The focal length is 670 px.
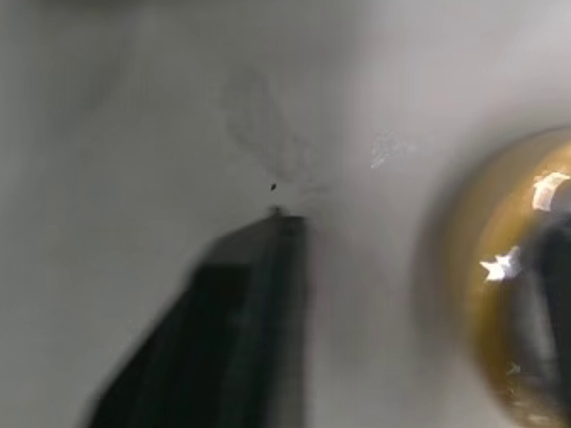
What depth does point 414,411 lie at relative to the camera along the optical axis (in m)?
0.106

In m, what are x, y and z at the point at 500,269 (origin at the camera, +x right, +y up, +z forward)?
(0.029, -0.008, 0.088)

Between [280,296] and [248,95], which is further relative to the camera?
[248,95]

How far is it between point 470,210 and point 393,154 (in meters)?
0.015

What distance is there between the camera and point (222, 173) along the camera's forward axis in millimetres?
102

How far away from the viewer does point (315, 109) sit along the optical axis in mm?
101

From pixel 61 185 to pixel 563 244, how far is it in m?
0.071

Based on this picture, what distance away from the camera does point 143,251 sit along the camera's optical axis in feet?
0.337

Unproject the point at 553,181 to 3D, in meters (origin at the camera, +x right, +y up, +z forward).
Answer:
(0.036, 0.004, 0.087)

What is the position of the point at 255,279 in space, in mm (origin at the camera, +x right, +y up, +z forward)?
(-3, -7, 74)

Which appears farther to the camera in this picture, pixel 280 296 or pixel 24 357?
pixel 24 357

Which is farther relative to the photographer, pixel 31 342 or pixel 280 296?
pixel 31 342

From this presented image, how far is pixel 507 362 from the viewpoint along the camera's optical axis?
0.296 ft

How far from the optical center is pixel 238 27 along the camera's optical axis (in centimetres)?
9.9

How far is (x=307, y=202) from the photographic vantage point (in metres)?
0.103

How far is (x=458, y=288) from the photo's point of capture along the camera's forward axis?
0.098 metres

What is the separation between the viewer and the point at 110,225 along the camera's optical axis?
0.102 m

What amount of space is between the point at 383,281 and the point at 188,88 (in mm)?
42

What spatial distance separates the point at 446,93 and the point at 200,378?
6.0 centimetres
